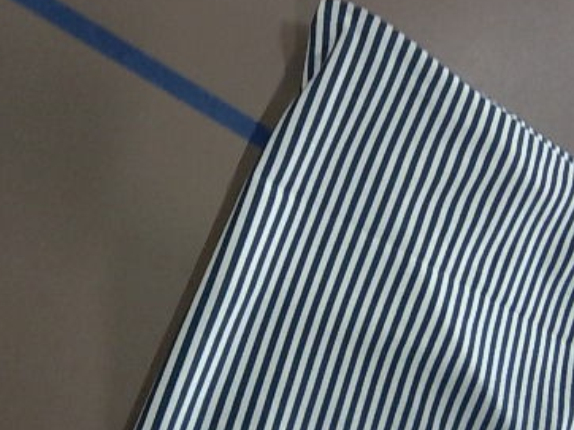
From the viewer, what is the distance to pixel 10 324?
0.927 feet

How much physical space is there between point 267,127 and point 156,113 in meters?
0.048

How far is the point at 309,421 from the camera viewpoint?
0.304m

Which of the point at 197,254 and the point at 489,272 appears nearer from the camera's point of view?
the point at 197,254

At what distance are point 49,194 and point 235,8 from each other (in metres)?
0.116

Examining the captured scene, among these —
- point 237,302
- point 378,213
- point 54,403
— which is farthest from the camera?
point 378,213

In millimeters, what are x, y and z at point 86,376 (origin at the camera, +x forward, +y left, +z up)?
(288, 77, -63)

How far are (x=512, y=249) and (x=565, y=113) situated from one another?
0.088 meters

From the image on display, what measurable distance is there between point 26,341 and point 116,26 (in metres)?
0.134

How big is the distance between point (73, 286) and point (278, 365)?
88mm

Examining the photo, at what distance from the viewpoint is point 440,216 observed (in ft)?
1.098

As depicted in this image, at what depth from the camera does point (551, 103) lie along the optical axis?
38.0 cm

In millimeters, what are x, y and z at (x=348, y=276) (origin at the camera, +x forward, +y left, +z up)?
(320, -27, -27)

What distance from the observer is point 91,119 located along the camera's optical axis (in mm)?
304

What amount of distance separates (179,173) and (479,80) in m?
0.160

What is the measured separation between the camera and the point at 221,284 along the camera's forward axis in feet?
1.002

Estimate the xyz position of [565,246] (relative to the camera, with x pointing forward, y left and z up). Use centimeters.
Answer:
(35.6, -13.6, -1.5)

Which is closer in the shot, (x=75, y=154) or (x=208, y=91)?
(x=75, y=154)

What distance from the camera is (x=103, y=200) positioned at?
301 millimetres

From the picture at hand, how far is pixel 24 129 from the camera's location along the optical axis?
11.61 inches

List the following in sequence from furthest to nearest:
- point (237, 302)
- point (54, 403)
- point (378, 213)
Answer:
1. point (378, 213)
2. point (237, 302)
3. point (54, 403)

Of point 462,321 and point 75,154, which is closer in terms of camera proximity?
point 75,154

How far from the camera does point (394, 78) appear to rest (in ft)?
1.116
